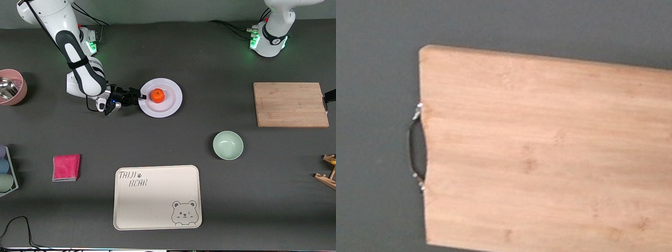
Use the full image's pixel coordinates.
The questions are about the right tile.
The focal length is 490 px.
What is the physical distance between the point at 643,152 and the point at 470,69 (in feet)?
0.653

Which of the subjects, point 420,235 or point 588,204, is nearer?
point 588,204

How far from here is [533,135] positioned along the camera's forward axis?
1.734ft

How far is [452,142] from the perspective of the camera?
555 millimetres

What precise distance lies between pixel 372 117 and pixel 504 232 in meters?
0.195

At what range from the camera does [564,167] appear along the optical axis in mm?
534

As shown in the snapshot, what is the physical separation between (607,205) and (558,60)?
0.172 m

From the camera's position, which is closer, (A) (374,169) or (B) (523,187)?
(B) (523,187)

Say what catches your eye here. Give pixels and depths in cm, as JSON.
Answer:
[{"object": "board", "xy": [569, 161], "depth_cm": 53.0}]

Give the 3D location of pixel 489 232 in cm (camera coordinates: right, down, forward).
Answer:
(-1.5, 12.3, 58.9)

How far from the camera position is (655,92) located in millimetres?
480

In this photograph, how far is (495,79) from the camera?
0.515 metres

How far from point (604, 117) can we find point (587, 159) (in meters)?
0.052

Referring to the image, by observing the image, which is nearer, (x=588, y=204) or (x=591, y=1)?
(x=591, y=1)

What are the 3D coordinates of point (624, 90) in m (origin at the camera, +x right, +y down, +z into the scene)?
(0.121, -0.035, 0.487)

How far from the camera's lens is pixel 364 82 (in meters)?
0.564

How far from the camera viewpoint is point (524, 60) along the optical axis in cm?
50.1

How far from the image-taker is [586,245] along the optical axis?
566mm
